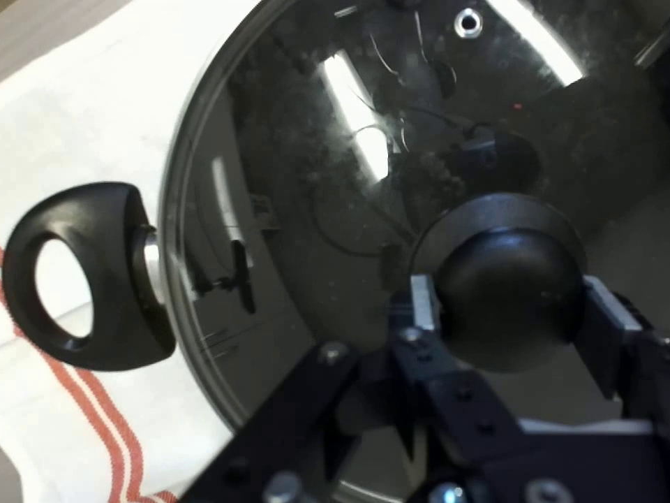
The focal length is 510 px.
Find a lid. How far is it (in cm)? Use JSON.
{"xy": [623, 175], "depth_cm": 19.6}
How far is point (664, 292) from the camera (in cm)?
20.6
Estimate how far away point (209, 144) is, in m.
0.193
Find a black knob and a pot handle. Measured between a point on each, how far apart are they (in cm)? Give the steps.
Black knob: pixel (511, 268), depth ≈ 15.2 cm
Pot handle: pixel (107, 335), depth ≈ 21.2 cm
Offset in the image plane ≈ 15.8 cm
Depth offset = 21.2 - 15.2 = 6.0 cm
Distance = sqrt(offset in the image plane^2 + depth offset^2) = sqrt(15.8^2 + 6.0^2) = 16.9 cm
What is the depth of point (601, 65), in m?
0.186
